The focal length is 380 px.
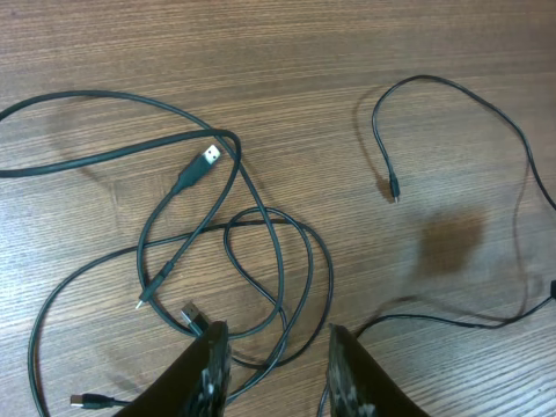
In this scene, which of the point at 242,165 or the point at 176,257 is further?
the point at 242,165

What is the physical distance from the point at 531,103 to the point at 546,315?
226 millimetres

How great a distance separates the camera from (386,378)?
0.065 meters

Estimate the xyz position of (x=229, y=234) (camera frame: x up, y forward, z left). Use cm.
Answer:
(-2.2, 31.2, 4.0)

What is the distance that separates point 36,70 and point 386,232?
318 millimetres

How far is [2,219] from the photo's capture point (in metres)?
0.273

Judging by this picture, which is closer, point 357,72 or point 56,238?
point 56,238

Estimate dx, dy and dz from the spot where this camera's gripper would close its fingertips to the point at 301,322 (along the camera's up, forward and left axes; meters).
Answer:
(-0.063, 0.223, -0.020)

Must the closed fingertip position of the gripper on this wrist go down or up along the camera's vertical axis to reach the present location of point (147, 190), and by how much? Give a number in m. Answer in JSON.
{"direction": "up", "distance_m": 0.048}

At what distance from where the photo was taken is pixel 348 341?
0.080 metres

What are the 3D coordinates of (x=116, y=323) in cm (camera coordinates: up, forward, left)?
(-8.7, 28.5, 12.2)

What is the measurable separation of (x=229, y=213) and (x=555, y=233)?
34.7 centimetres

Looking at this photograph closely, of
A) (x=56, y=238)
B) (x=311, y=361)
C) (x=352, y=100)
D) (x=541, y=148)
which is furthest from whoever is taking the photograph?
(x=541, y=148)

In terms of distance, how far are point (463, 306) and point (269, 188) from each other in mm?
221

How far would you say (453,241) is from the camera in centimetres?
36.2

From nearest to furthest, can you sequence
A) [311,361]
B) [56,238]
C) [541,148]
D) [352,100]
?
[56,238] < [311,361] < [352,100] < [541,148]

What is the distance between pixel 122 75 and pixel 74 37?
0.046 meters

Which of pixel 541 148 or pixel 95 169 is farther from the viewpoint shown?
pixel 541 148

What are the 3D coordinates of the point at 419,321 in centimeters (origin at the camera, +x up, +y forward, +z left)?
(-10.5, 34.6, -13.2)

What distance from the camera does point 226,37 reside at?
1.070ft

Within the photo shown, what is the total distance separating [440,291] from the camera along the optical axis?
35.4 cm

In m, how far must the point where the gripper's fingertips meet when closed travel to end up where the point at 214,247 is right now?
0.219

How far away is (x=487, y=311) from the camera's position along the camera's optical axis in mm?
364

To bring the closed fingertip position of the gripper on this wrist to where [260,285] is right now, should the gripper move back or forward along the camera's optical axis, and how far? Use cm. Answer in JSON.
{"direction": "forward", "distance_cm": 21.8}

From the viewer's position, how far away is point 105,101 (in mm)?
298

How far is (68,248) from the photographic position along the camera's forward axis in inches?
11.10

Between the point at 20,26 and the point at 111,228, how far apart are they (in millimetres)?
170
